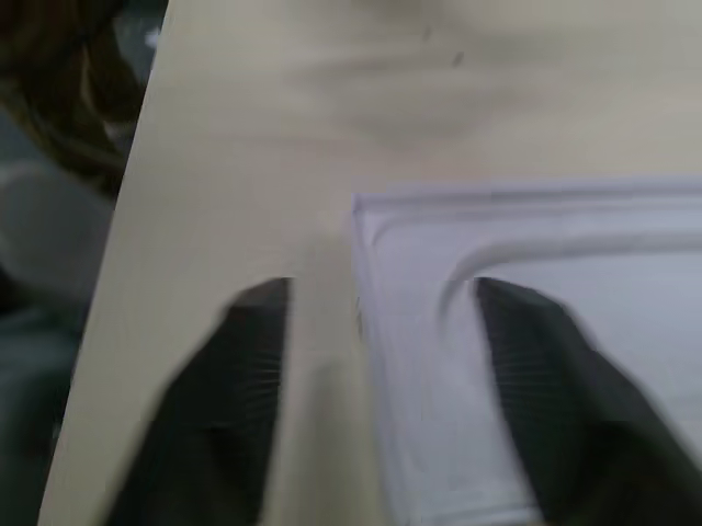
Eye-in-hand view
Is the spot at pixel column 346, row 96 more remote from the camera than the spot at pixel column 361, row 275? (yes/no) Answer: yes
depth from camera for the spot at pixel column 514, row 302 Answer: 0.082 m
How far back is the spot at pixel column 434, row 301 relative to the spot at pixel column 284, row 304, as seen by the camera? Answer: 0.029 m
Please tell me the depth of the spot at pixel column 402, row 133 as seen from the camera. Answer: 0.172 m
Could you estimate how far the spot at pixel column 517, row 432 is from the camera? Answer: 0.077 m
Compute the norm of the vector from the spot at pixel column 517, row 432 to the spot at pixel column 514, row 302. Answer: 0.023 m
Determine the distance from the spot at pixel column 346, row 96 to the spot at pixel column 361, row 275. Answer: 0.097 m
